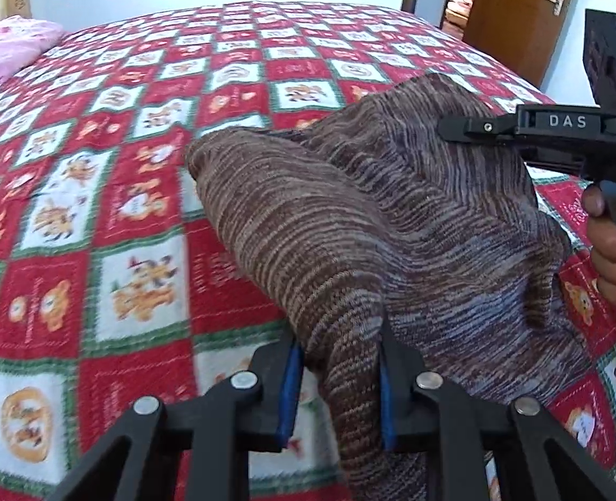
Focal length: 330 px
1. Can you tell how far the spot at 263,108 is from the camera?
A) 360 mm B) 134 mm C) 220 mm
A) 360 mm
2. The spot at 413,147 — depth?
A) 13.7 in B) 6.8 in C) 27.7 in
B) 6.8 in
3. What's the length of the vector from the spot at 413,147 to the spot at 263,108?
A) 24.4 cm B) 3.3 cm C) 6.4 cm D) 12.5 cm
A) 24.4 cm
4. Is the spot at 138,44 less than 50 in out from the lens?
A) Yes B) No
A) Yes
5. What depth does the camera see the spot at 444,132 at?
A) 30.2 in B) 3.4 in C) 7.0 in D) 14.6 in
C) 7.0 in
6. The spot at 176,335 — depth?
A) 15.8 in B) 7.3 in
B) 7.3 in
